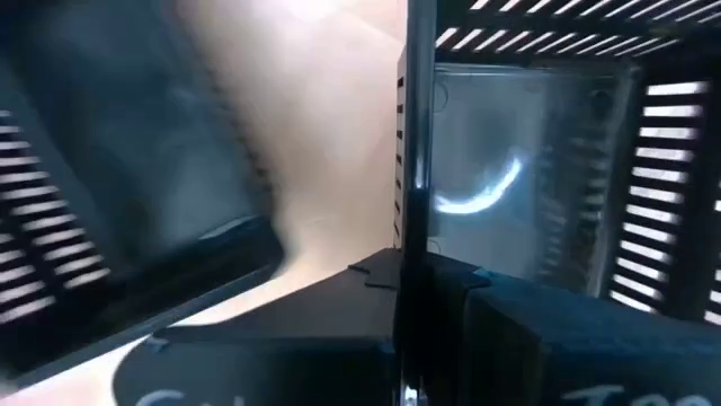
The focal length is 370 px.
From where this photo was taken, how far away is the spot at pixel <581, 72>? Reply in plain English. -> Measured from the camera, the spot at pixel <581, 72> is 18 centimetres away.
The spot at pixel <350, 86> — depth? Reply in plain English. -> The depth of the spot at pixel <350, 86> is 18 centimetres.
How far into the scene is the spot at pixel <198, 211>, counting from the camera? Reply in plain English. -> Relative to the camera, the spot at pixel <198, 211> sits at a depth of 19 centimetres.
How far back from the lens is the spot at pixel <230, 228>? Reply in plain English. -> The distance from the camera to the spot at pixel <230, 228> is 19 centimetres.
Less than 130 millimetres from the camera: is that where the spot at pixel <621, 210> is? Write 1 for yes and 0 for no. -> 0
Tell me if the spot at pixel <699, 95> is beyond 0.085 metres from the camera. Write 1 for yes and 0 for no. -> 1
